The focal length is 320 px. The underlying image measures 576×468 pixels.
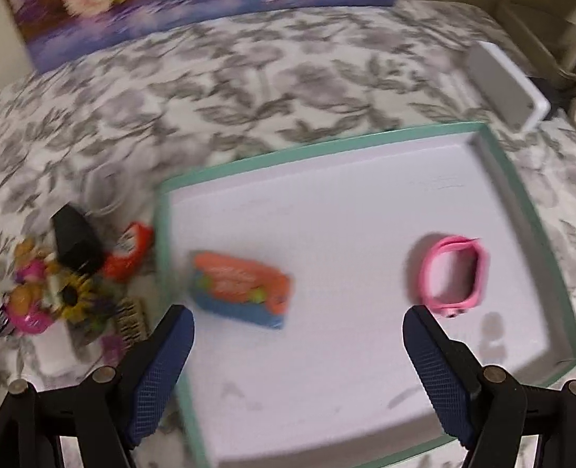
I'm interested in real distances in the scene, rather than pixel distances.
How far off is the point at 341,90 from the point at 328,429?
302 millimetres

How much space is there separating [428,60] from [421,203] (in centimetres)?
20.4

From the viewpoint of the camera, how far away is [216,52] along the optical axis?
1.107ft

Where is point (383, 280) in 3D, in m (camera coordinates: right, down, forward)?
(0.069, 0.034, 0.227)

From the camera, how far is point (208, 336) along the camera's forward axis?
8.61 inches

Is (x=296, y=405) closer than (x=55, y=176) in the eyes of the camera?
Yes

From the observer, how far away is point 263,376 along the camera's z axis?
20.6 cm

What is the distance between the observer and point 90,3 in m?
0.309

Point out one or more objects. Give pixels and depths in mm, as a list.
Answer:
- tray (529, 213): 217 mm
- pink watch (454, 278): 222 mm
- orange-blue case (240, 287): 209 mm

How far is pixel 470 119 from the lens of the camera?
28.4cm

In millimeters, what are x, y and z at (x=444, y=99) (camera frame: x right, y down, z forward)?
(167, -143, 295)

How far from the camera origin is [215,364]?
211mm

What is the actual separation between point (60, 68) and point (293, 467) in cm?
59.4

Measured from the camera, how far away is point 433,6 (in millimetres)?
377

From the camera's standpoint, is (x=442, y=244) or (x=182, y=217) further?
(x=182, y=217)

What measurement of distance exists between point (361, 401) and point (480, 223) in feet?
0.562

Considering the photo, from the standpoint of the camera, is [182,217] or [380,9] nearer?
[182,217]

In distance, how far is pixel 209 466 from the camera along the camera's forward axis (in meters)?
0.167
